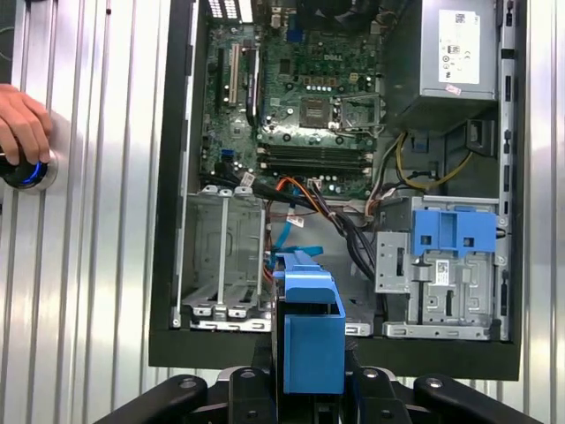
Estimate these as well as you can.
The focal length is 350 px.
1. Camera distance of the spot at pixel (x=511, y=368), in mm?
Looks like 336 mm.
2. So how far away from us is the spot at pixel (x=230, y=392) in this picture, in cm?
It's 10 cm away.
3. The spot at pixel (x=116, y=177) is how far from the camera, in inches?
20 in, roughly.
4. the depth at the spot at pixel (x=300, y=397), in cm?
The depth is 12 cm.
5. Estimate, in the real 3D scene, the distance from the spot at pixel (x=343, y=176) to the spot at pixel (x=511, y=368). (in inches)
Just about 11 in.
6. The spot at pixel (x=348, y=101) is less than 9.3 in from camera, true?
No
